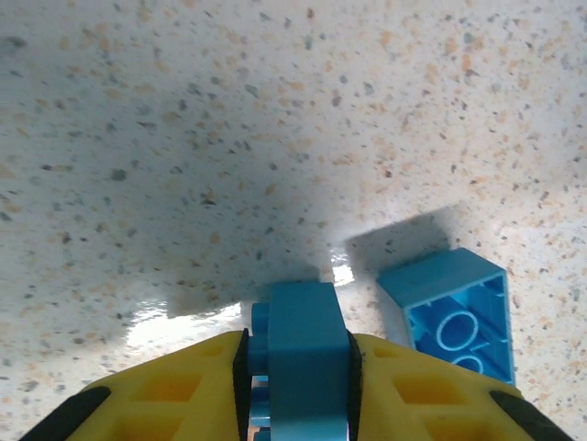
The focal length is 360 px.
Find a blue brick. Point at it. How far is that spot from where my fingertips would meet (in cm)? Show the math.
Where the fingertips would meet: pixel (298, 351), depth ≈ 9.3 cm
Blue brick: pixel (449, 307), depth ≈ 10.2 cm
Ahead = object depth − fingertip depth = 10.2 − 9.3 = 0.9 cm
Right of the fingertips ≈ 4.4 cm
Down from the fingertips ≈ -0.9 cm
Total distance = √(ahead² + right² + down²) = √(0.9² + 4.4² + (-0.9)²) = 4.6 cm
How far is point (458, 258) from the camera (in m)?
0.110
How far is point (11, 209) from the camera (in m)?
0.092
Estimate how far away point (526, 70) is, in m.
0.108
